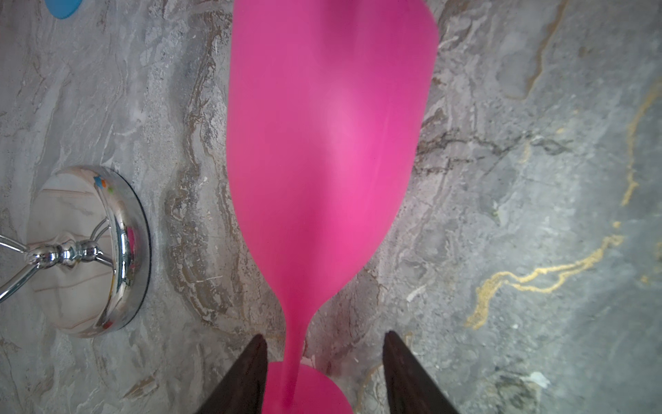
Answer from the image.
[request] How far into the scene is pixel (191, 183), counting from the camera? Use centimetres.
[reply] 18.4 centimetres
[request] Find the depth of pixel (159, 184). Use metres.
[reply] 0.196 metres
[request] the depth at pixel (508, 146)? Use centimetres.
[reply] 11.6 centimetres
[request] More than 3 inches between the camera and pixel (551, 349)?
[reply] yes
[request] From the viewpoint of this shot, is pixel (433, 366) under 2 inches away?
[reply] no
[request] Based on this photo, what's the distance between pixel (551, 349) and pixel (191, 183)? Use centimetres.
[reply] 24.2 centimetres
